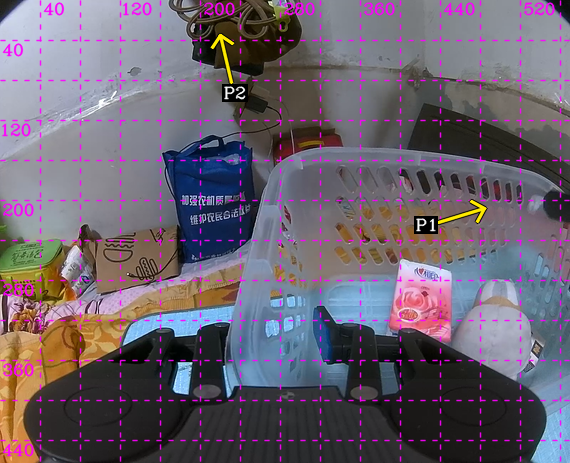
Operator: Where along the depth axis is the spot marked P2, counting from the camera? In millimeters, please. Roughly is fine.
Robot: Approximately 439 mm.
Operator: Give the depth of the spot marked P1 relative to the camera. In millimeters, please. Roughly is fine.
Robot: Approximately 195 mm.
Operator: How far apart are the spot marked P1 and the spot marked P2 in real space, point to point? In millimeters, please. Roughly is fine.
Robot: Approximately 612 mm.
